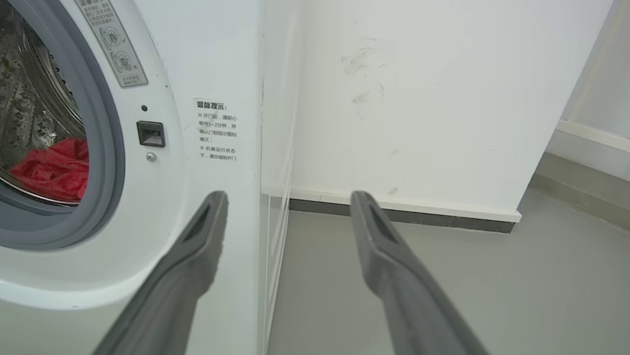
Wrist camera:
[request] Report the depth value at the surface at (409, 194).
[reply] approximately 0.957 metres
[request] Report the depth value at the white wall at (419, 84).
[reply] approximately 0.802 metres
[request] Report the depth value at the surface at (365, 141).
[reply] approximately 0.884 metres
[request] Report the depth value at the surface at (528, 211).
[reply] approximately 1.127 metres
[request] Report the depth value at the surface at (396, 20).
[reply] approximately 0.731 metres
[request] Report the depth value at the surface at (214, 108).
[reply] approximately 0.227 metres
